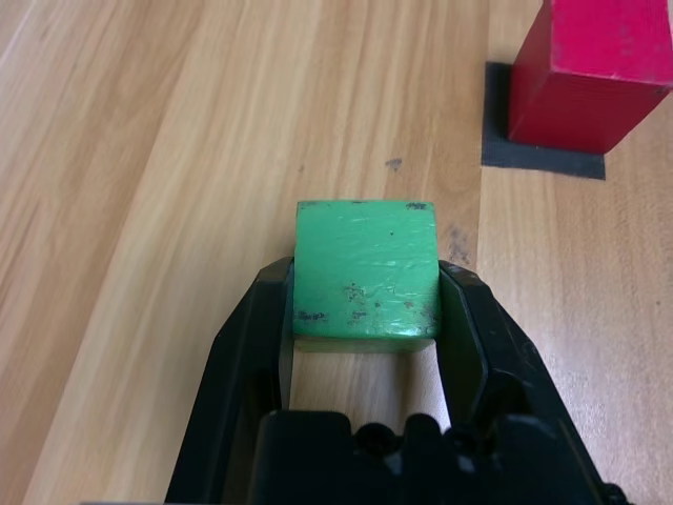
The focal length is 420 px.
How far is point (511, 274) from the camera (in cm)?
15.0
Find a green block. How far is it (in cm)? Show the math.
Pixel: (365, 255)
Edges: (294, 276), (437, 276)
Size in the image = 437 - 294 = 143 px
Physical size ≈ 3.8 cm
Distance from the camera = focal length · physical size / size in the image = 420 · 3.8 / 143 = 11.2 cm
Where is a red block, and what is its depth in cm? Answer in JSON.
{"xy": [592, 71], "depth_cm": 13.4}
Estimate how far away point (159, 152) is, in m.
0.18
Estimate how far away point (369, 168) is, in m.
0.17
